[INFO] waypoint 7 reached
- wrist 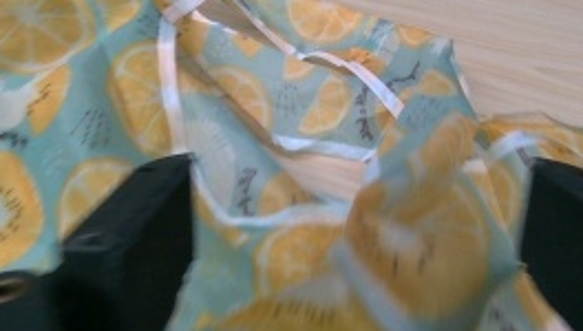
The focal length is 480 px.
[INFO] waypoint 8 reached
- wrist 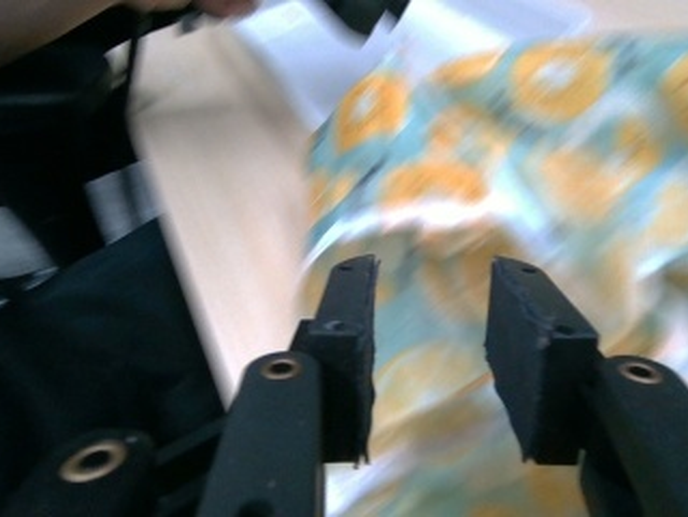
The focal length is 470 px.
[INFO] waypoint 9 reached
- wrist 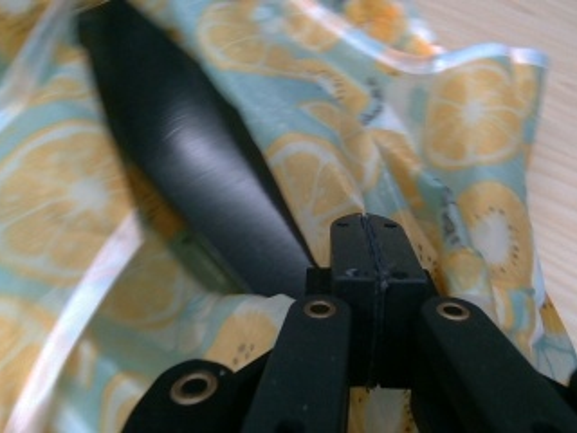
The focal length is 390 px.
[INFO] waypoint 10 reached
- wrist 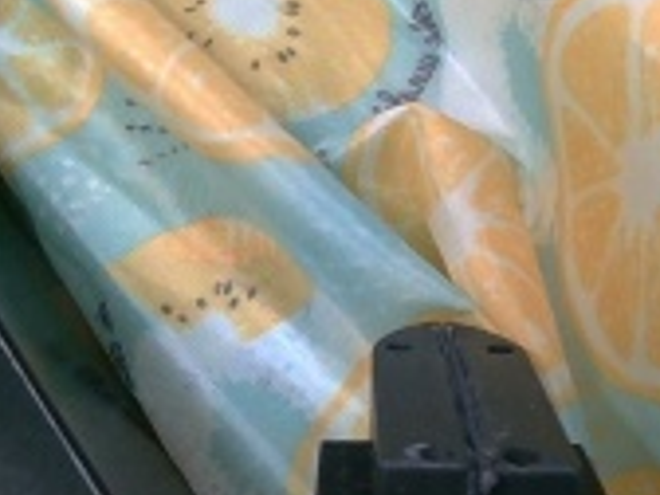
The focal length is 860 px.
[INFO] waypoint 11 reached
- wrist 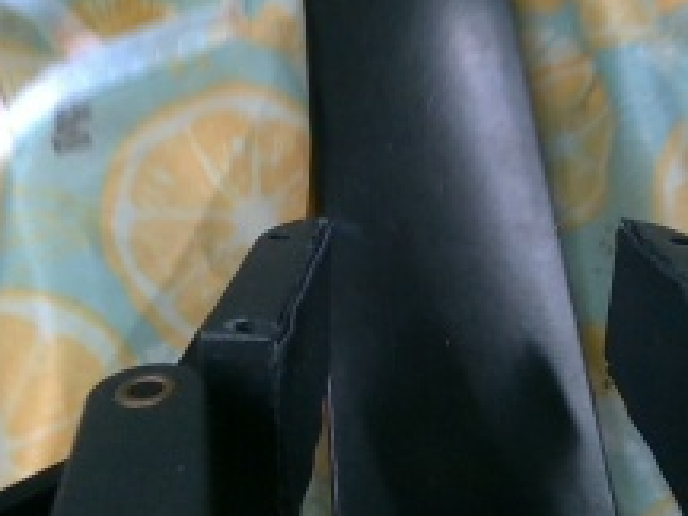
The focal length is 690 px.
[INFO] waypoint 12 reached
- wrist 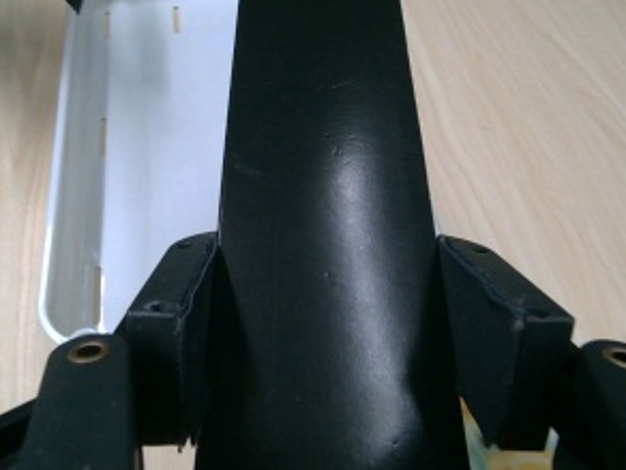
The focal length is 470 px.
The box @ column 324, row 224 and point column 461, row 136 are twenty-eight centimetres apart.
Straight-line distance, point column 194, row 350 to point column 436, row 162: twenty-nine centimetres.
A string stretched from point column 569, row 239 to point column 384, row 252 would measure twenty-seven centimetres.
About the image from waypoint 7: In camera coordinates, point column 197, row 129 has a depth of twenty-two centimetres.
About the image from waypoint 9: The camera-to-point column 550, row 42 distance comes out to twenty-five centimetres.
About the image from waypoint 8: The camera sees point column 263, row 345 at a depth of twenty-four centimetres.
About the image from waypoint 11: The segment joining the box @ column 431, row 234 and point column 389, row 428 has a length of four centimetres.
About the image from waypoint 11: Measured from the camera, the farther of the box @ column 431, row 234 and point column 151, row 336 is the box @ column 431, row 234.
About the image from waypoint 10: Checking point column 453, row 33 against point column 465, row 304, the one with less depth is point column 465, row 304.
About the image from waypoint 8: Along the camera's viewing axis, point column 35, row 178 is forty-three centimetres out.
